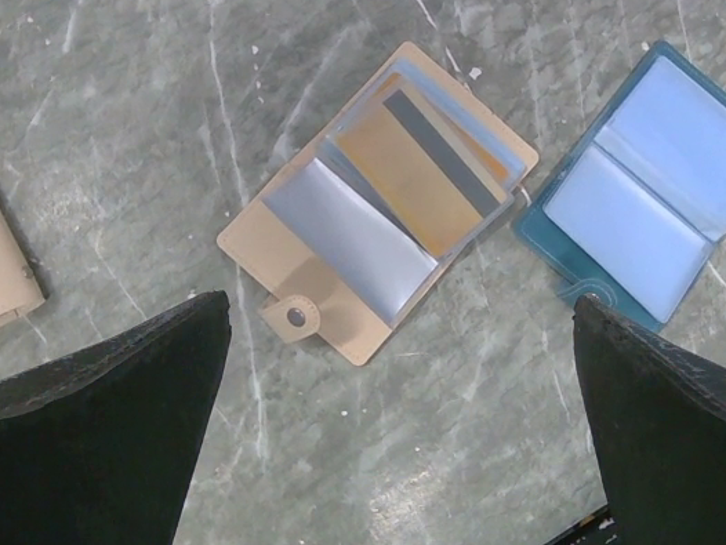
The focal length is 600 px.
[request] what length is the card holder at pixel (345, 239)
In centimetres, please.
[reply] Approximately 17.0 centimetres
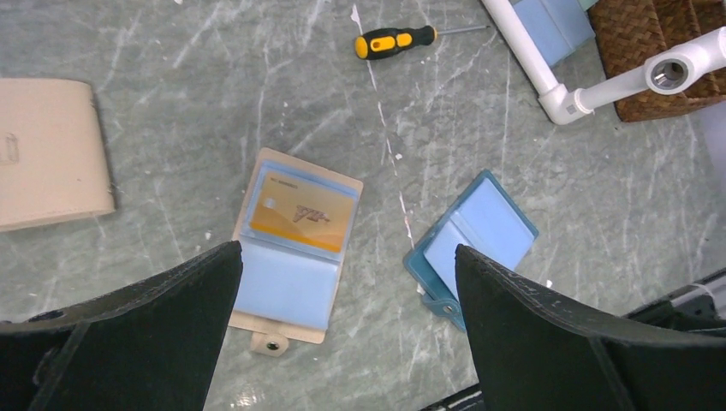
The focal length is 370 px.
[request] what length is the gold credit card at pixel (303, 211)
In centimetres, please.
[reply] Approximately 8.6 centimetres
